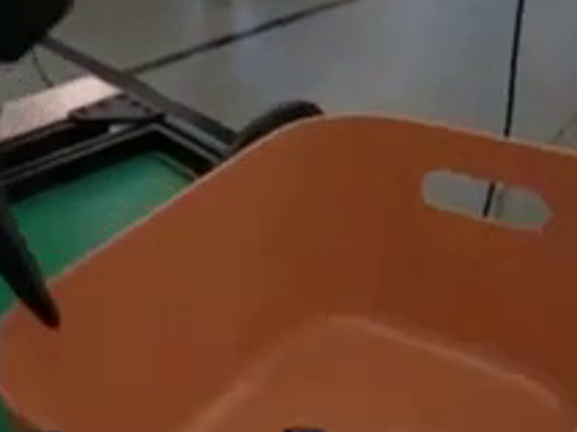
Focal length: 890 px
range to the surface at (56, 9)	0.27 m.
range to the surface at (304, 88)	2.90 m.
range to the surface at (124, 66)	3.13 m.
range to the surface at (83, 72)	3.07 m.
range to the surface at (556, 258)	0.45 m.
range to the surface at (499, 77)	2.91 m.
